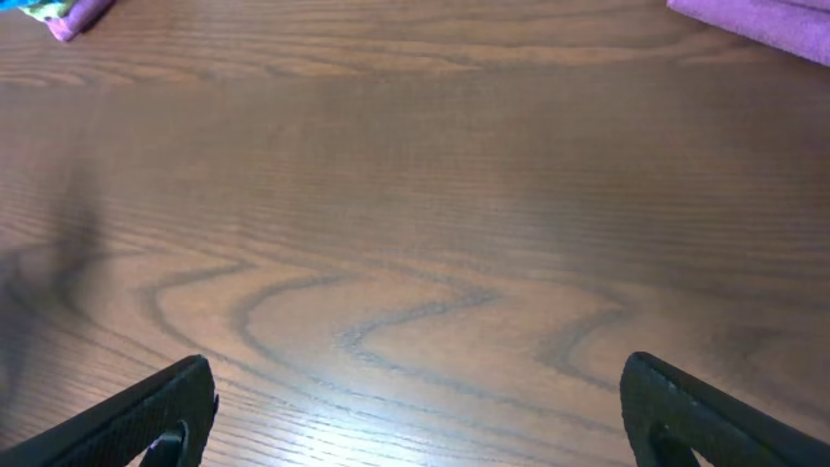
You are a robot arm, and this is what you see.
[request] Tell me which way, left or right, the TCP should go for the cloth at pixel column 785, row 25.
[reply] right
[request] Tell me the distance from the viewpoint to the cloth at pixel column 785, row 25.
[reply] 262 mm
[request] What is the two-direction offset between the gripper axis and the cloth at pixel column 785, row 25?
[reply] right 233 mm / up 80 mm
